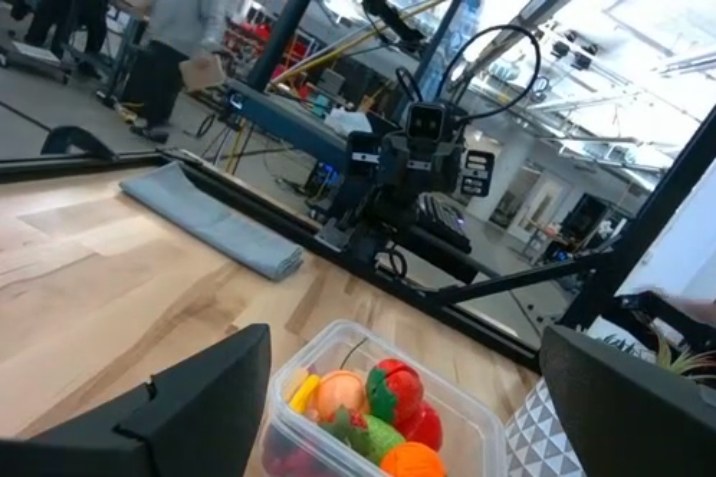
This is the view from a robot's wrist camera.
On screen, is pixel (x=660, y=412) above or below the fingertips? below
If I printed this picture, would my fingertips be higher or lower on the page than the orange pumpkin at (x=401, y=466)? higher
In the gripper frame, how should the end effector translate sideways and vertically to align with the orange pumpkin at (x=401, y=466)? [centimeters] right: 1.2 and down: 16.9
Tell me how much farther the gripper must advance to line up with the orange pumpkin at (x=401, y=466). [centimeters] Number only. 13.9
